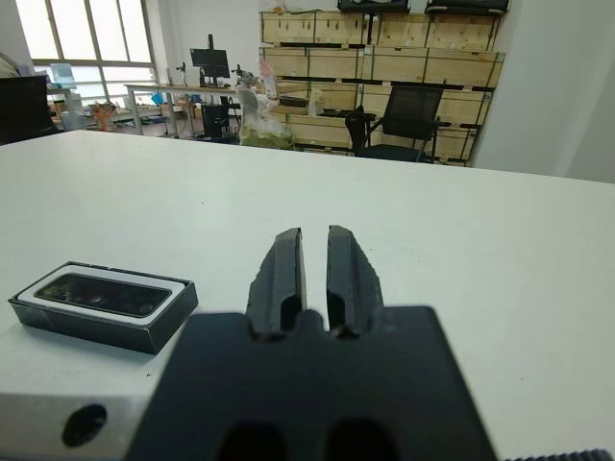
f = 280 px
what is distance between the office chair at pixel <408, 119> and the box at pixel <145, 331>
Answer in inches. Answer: 102.7 in
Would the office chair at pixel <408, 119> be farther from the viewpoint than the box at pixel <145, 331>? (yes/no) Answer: Yes
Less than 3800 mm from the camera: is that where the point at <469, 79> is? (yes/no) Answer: Yes
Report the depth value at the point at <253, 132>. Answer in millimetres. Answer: 2668 mm
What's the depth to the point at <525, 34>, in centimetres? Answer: 205.8 cm
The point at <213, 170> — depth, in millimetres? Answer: 536 mm
